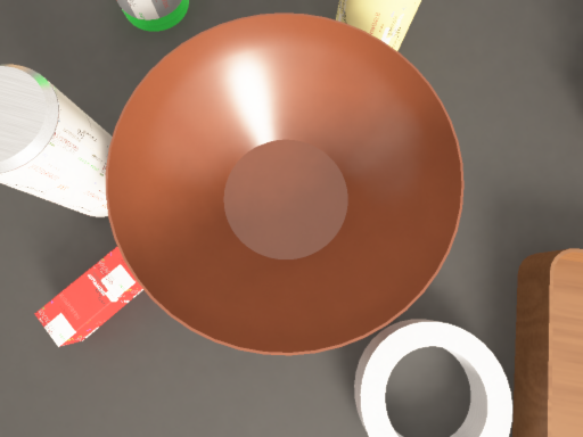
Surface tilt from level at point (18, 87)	0 deg
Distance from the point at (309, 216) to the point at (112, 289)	16 cm
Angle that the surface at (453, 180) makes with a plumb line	18 deg
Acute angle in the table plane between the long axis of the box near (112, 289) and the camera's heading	44 deg
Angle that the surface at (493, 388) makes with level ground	0 deg
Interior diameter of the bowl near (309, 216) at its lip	23 cm
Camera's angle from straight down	11 deg
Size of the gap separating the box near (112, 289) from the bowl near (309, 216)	3 cm
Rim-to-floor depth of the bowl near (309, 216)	8 cm
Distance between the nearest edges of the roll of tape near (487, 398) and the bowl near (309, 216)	5 cm
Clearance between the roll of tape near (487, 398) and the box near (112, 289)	18 cm
